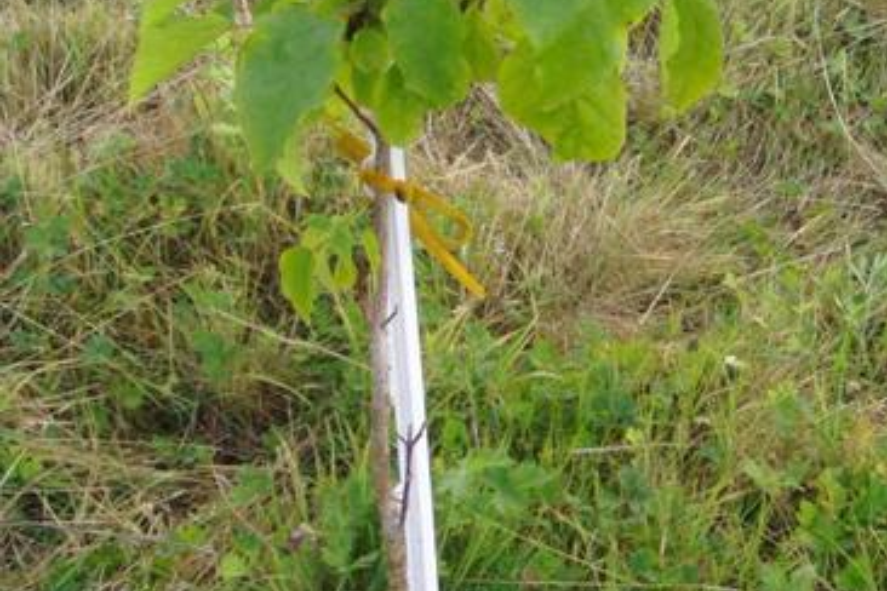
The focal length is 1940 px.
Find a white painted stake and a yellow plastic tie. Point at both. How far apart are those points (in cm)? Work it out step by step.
White painted stake: pixel (410, 451), depth ≈ 215.4 cm
Yellow plastic tie: pixel (418, 211), depth ≈ 216.6 cm
Difference in the image plane ≈ 26.6 cm
Depth difference = 216.6 - 215.4 = 1.2 cm
Distance = √(difference in the image plane² + depth difference²) = √(26.6² + 1.2²) = 26.6 cm
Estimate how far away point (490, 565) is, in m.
2.755
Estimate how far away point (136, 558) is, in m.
2.869
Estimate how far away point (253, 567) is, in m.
2.768
